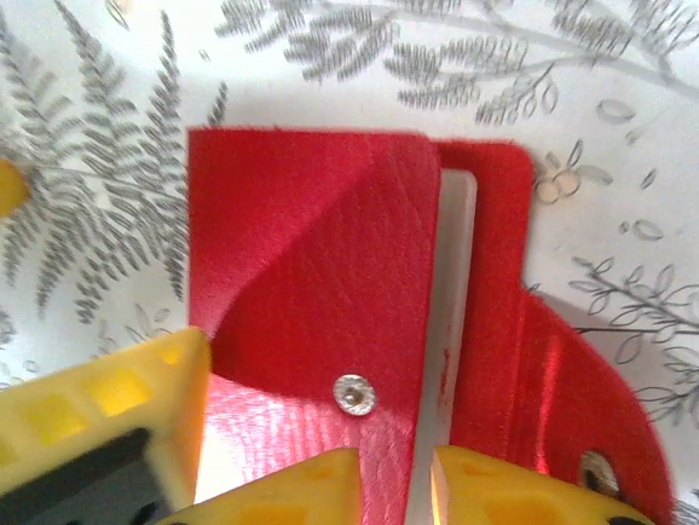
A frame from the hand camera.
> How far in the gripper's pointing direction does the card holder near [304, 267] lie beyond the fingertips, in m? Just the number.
0.030
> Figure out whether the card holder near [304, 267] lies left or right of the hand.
left
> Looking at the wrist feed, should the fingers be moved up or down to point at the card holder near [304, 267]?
up
